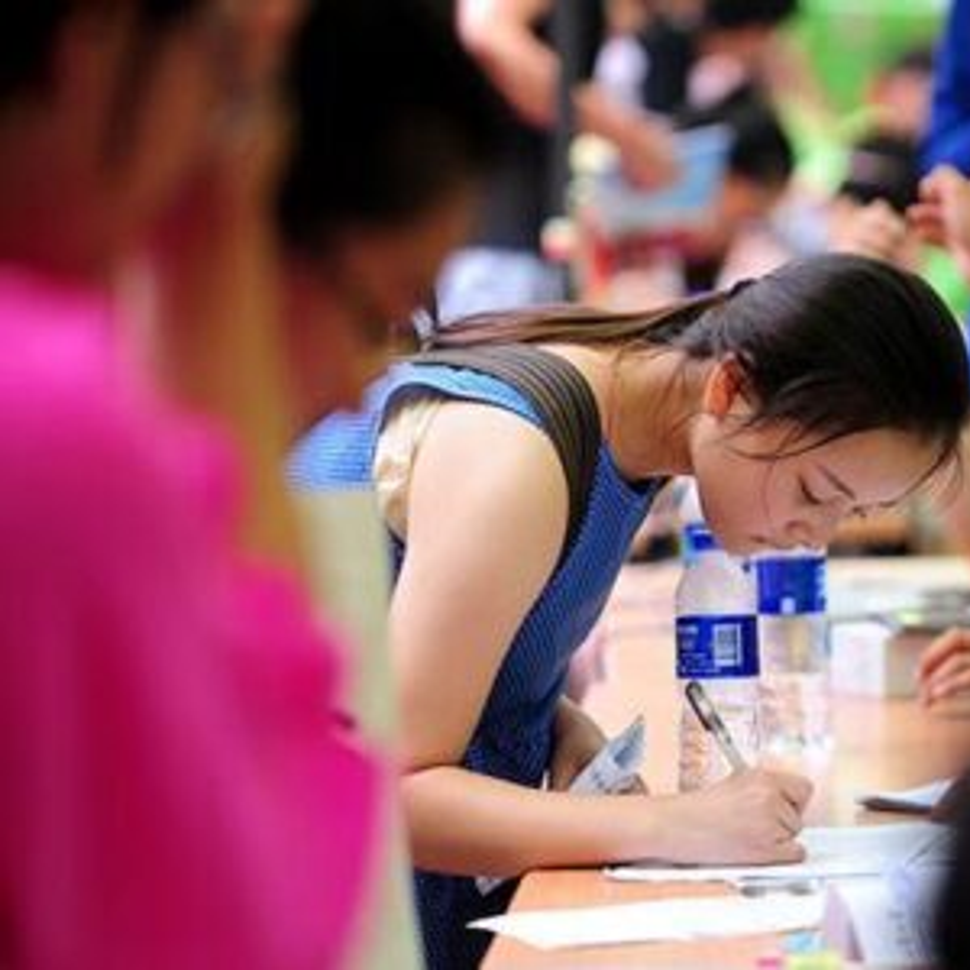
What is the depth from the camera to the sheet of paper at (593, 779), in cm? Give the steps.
Edge pixels: (644, 720), (482, 895)
True size across the line of sight: about 21.6 cm
Size in pixels = sqrt((644 - 482)^2 + (895 - 720)^2) = 238 px
Focal length: about 5860 px
Depth = focal length * true size / size in pixels = 5860 * 21.6 / 238 = 531.8 cm
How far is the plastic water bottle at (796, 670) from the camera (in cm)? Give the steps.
Edge pixels: (788, 551), (796, 760)
True size across the line of sight: about 24.4 cm
Size in pixels = sqrt((796 - 788)^2 + (760 - 551)^2) = 209 px
Depth = focal length * true size / size in pixels = 5860 * 24.4 / 209 = 684.1 cm
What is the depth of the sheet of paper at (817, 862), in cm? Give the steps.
Edge pixels: (608, 869), (944, 847)
True size across the line of sight: about 27.5 cm
Size in pixels = sqrt((944 - 608)^2 + (869 - 847)^2) = 337 px
Depth = focal length * true size / size in pixels = 5860 * 27.5 / 337 = 478.2 cm
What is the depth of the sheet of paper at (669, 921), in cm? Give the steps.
Edge pixels: (472, 926), (824, 904)
True size across the line of sight: about 25.9 cm
Size in pixels = sqrt((824 - 472)^2 + (926 - 904)^2) = 353 px
Depth = focal length * true size / size in pixels = 5860 * 25.9 / 353 = 430.0 cm
